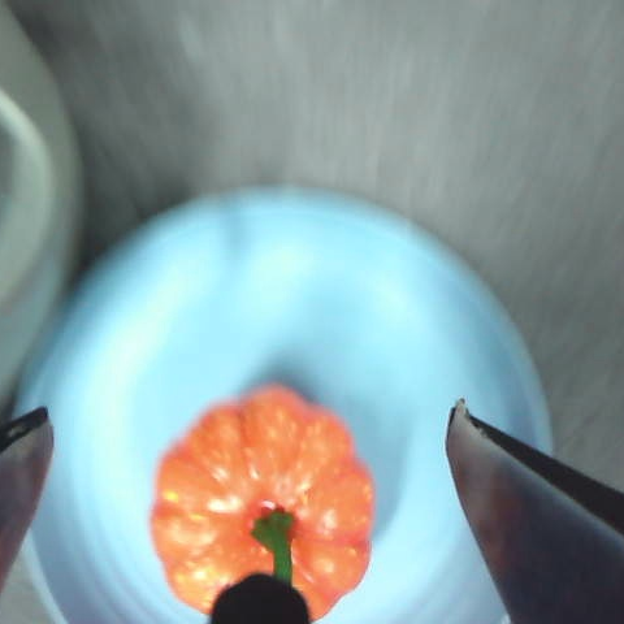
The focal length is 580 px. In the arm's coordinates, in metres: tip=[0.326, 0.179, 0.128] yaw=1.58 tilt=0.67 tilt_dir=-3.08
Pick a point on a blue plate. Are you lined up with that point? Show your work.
Blue plate: pixel (311, 291)
Where the gripper would land if lowered straight down: (256, 442)
Gap right in the picture ≈ 0.022 m
Gap up in the picture ≈ 0.069 m
Picture right, in the arm's axes = (cos(yaw), sin(yaw)) = (cos(1.58), sin(1.58)) = (-0.009, 1.000)
Picture up, in the arm's axes = (-sin(yaw), cos(yaw)) = (-1.000, -0.009)
Move = gap right × picture right + gap up × picture up = 0.022 × (-0.009, 1.000) + 0.069 × (-1.000, -0.009) = (-0.069, 0.021) m
Goal = tip + move = (0.326, 0.179) + (-0.069, 0.021) = (0.257, 0.200) m
Distance to move = √((-0.069)² + 0.021²) = 0.072 m
Lined up (within 0.02 m)? 0.072 ≥ 0.02, so no
